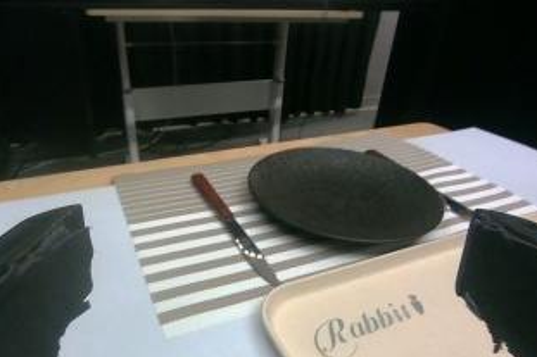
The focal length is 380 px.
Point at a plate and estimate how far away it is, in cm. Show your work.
Position in the image: (344, 194)
Opposite edges: (250, 179), (442, 211)
Size in the image = sqrt((442 - 250)^2 + (211 - 179)^2) = 195 px
Real size: about 20.1 cm
Distance from the camera = focal length * real size / size in the image = 380 * 20.1 / 195 = 39.2 cm
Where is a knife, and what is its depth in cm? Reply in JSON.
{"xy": [252, 254], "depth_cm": 33.9}
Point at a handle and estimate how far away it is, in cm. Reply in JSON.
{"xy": [201, 183], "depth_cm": 43.6}
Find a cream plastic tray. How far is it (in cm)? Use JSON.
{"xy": [379, 337], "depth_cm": 26.4}
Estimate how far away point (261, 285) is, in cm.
30.7
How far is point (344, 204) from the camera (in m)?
0.409
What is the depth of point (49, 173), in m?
1.799
